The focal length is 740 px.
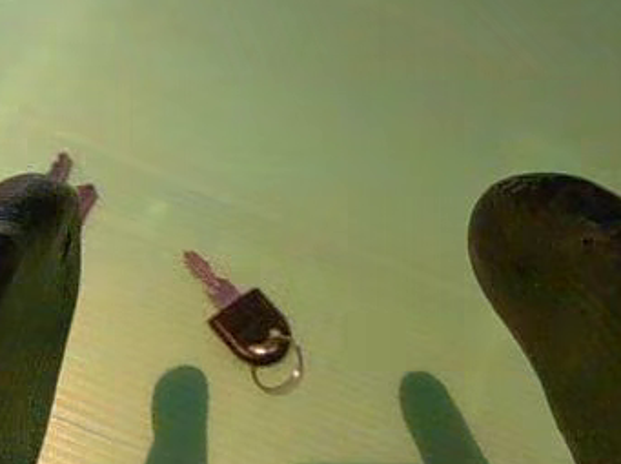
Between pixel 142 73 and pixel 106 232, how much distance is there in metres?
0.067

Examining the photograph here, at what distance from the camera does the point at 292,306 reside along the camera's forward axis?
0.236 m

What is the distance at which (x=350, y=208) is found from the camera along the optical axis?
0.260m

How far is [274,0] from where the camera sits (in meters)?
0.300

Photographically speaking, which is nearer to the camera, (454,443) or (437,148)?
(454,443)

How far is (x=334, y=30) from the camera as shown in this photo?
0.301 m

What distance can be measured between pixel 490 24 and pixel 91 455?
24.3 centimetres

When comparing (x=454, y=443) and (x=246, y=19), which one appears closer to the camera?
(x=454, y=443)

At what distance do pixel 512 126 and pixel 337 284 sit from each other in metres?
0.109

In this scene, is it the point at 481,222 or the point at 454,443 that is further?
the point at 454,443

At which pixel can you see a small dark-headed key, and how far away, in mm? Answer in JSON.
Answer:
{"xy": [248, 317], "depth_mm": 225}

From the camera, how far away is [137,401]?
0.211 meters

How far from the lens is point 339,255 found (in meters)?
0.250

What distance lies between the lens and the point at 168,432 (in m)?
0.210

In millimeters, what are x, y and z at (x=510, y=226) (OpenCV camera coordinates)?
(26, -1, 99)

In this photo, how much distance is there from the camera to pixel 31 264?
77 millimetres

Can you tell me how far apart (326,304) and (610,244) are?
0.163 m

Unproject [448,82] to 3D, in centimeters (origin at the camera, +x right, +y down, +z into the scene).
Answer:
(5.6, -6.1, 30.3)
